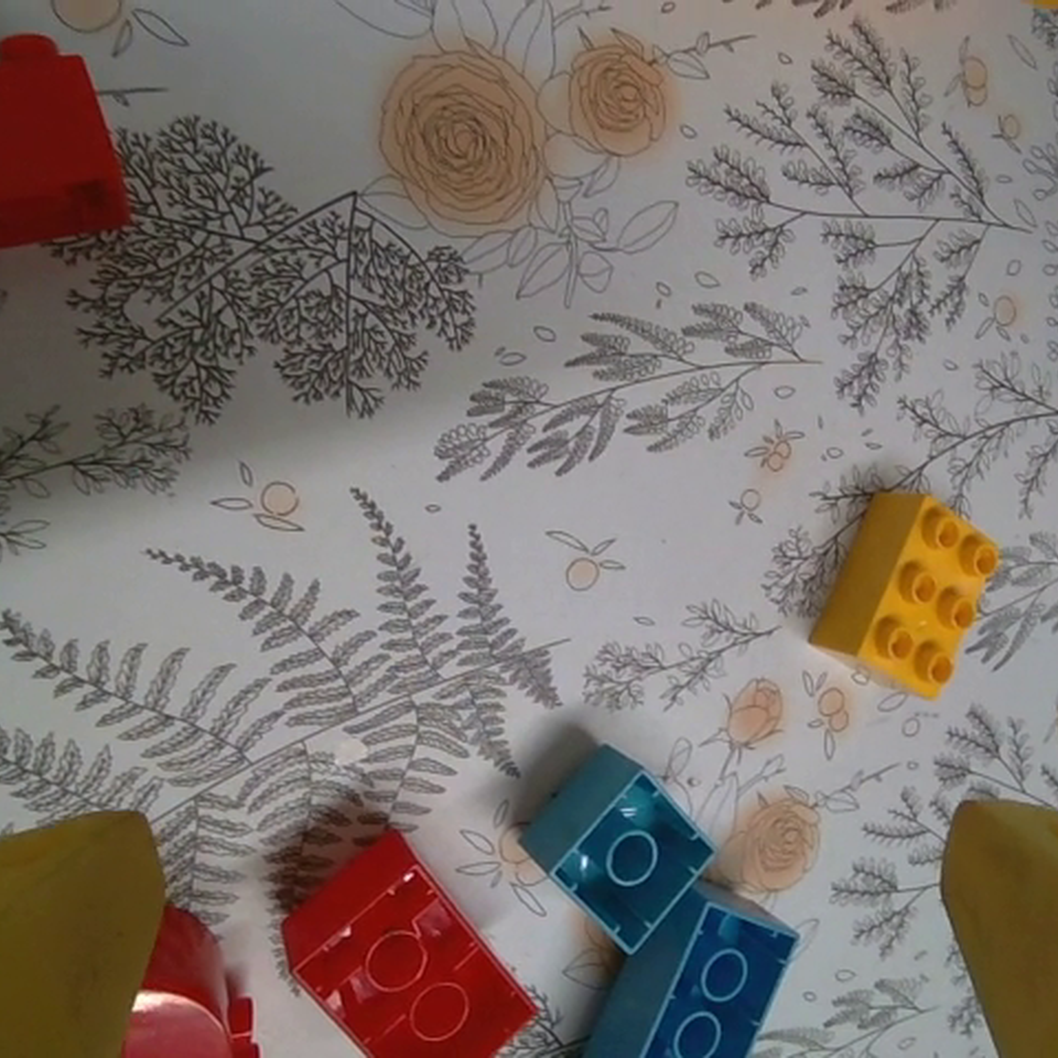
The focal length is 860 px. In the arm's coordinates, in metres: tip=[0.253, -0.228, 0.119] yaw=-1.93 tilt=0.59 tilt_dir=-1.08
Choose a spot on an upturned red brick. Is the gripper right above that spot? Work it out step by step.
Upturned red brick: pixel (406, 970)
Where the gripper would land: (356, 677)
Error right in the picture ≈ 0.005 m
Error up in the picture ≈ -0.058 m
Picture right, in the arm's axes = (cos(yaw), sin(yaw)) = (cos(-1.93), sin(-1.93)) = (-0.352, -0.936)
Picture up, in the arm's axes = (-sin(yaw), cos(yaw)) = (0.936, -0.352)
Move = error right · picture right + error up · picture up = 0.005 · (-0.352, -0.936) + (-0.058) · (0.936, -0.352) = (-0.056, 0.016) m
Target = tip + move = (0.253, -0.228) + (-0.056, 0.016) = (0.197, -0.212) m
Distance to move = √((-0.056)² + 0.016²) = 0.058 m
Lined up (within 0.02 m)? 0.058 ≥ 0.02, so no
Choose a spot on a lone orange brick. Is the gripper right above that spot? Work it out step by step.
Lone orange brick: pixel (907, 591)
Where the gripper would land: (356, 677)
Error right in the picture ≈ 0.139 m
Error up in the picture ≈ 0.015 m
Picture right, in the arm's axes = (cos(yaw), sin(yaw)) = (cos(-1.93), sin(-1.93)) = (-0.352, -0.936)
Picture up, in the arm's axes = (-sin(yaw), cos(yaw)) = (0.936, -0.352)
Move = error right · picture right + error up · picture up = 0.139 · (-0.352, -0.936) + 0.015 · (0.936, -0.352) = (-0.035, -0.135) m
Target = tip + move = (0.253, -0.228) + (-0.035, -0.135) = (0.218, -0.363) m
Distance to move = √((-0.035)² + (-0.135)²) = 0.139 m
Lined up (within 0.02 m)? 0.139 ≥ 0.02, so no
